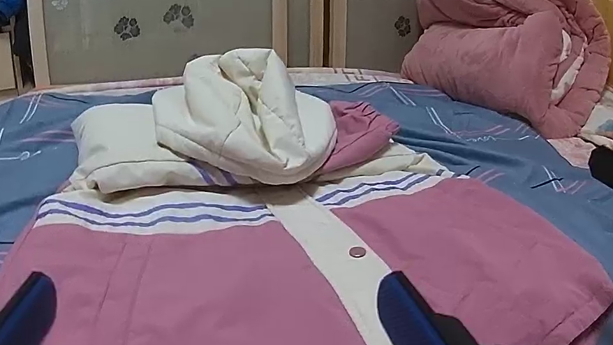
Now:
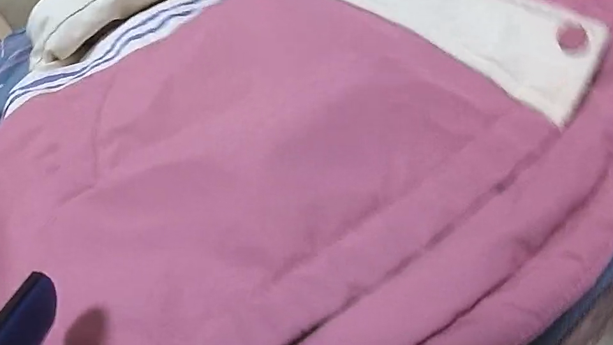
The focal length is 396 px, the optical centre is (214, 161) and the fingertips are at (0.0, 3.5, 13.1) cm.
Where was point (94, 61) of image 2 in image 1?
[129, 216]
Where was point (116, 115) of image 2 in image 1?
[148, 307]
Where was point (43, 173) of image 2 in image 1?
[75, 322]
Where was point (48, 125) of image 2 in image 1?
[83, 270]
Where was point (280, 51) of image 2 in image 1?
[280, 321]
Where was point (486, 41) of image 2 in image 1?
out of view
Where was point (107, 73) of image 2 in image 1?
[140, 242]
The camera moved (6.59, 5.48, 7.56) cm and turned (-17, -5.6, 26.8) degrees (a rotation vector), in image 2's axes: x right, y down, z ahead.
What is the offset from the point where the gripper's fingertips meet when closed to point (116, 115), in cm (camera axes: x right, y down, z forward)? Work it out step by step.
In image 1: (148, 307)
Lens distortion: small
Corrected for the turn = (148, 307) rotated by (17, 5.6, -26.8) degrees = (231, 191)
Shift in x = 231 - 116 = 115 px
Pixels from centre = 231 - 214 = 17 px
Depth = (focal length * move right - pixels from centre * move ahead) / shift = (396 * 6.59 - 17 * 7.56) / 115 = (2609.64 - 128.52) / 115 = 2481.12 / 115 = 21.6 cm
Right of the camera ~ -5.5 cm
Down from the camera ~ -2.6 cm
Offset = (right, down, depth) - fingertips = (-5.5, -2.6, 21.6) - (0.0, 3.5, 13.1) = (-5.5, -6.1, 8.5) cm
Between the fingers? no
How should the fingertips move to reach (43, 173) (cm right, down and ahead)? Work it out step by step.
In image 1: (75, 322)
Lens distortion: large, but it has little effect on this depth
Corrected for the turn = (75, 322) rotated by (17, 5.6, -26.8) degrees = (178, 230)
Shift in x = 178 - 43 = 135 px
Pixels from centre = 178 - 214 = -36 px
Depth = (focal length * move right - pixels from centre * move ahead) / shift = (396 * 6.59 - (-36) * 7.56) / 135 = (2609.64 - (-272.16)) / 135 = 2881.8 / 135 = 21.3 cm
Right of the camera ~ -9.8 cm
Down from the camera ~ 0.7 cm
Offset = (right, down, depth) - fingertips = (-9.8, 0.7, 21.3) - (0.0, 3.5, 13.1) = (-9.8, -2.8, 8.2) cm
Between the fingers? no
